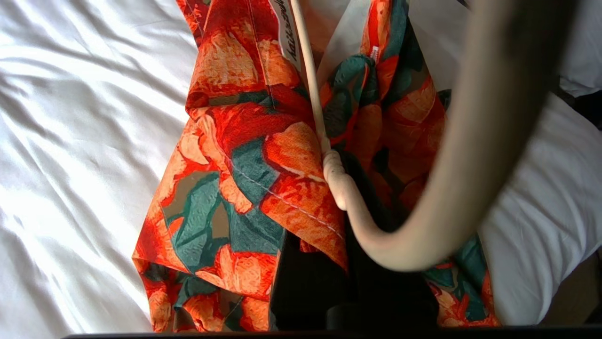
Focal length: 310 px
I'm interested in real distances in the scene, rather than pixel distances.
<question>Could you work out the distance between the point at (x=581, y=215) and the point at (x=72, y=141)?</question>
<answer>22.5 inches</answer>
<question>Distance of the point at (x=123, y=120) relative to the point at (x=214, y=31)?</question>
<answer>9.2 inches</answer>
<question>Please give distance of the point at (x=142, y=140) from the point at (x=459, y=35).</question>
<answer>16.7 inches</answer>
